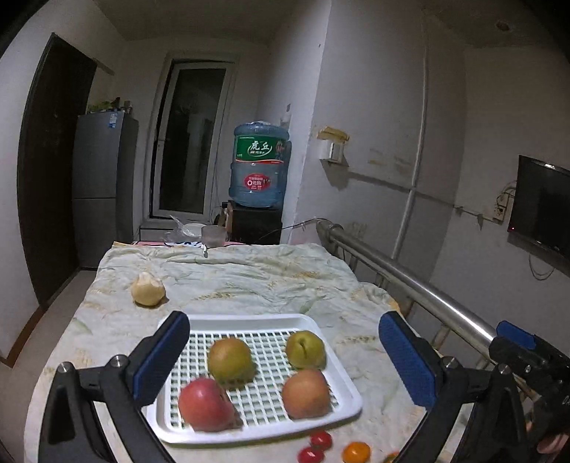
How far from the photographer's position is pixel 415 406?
264mm

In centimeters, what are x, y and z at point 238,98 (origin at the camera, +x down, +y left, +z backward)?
(-144.4, 49.1, -212.1)

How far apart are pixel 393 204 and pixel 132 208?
2396mm

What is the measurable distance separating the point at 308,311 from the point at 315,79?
899mm

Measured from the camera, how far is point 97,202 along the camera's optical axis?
1.440 metres

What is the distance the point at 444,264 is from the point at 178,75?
127.30 inches

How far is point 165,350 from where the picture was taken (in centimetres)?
7.5

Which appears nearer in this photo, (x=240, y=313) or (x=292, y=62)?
(x=240, y=313)

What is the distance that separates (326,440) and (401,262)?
1.265 metres

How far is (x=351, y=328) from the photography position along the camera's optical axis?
0.475 m

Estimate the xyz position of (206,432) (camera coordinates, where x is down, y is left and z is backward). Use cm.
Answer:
(24.7, 9.8, -18.4)

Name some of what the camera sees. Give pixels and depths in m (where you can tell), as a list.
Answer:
- water jug [259, 164]
- orange-red apple [304, 393]: 0.239 m
- pale yellow fruit [148, 291]: 0.420 m
- red apple [204, 404]: 0.191 m
- white slotted tray [346, 410]: 0.249 m

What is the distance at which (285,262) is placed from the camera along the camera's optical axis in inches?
28.08

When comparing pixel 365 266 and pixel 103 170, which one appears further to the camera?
pixel 103 170

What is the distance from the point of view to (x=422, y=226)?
1.235 m

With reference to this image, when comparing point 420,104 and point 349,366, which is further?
point 420,104

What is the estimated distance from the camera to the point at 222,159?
2.294m

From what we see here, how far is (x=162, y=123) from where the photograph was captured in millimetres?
2127
